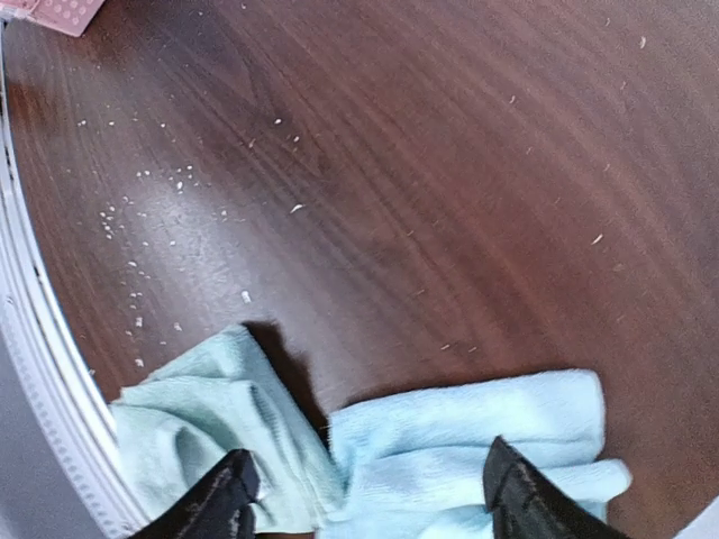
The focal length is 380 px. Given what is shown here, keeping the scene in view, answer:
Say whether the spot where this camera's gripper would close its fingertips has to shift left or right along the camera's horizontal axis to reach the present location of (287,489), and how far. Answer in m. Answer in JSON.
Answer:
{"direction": "left", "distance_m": 0.051}

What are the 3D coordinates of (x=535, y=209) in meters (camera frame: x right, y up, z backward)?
(0.105, 0.036, -0.218)

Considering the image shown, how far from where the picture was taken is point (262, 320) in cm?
24.5

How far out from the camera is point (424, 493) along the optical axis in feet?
0.567

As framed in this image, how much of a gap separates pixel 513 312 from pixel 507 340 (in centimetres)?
1.7

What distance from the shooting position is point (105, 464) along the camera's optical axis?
268 millimetres

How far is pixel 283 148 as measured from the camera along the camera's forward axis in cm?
24.9

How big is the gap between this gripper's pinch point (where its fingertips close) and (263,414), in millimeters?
130

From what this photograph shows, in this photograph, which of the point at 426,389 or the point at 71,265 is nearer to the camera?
the point at 426,389

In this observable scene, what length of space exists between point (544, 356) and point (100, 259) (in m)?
0.351

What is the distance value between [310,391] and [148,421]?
0.112 meters

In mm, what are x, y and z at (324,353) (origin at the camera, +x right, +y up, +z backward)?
(-26, -54, -236)

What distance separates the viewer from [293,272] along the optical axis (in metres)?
0.243

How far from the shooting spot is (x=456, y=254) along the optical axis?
0.225 m

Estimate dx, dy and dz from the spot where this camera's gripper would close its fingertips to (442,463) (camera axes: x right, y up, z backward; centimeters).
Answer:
(4.1, -5.4, -9.8)

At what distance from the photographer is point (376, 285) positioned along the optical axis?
23.3 centimetres

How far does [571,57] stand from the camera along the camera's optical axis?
0.709 ft

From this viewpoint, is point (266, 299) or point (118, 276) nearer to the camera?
point (266, 299)

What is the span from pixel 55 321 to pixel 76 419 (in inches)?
3.87

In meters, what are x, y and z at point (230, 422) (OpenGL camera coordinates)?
(-0.082, -0.096, -0.211)

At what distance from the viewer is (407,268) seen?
9.05 inches

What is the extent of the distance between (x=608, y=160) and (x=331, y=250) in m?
0.193

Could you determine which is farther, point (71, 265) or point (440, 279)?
point (71, 265)

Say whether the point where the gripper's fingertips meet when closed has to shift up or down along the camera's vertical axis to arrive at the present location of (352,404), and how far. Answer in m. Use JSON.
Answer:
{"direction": "down", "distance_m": 0.033}

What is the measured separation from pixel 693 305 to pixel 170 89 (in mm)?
439
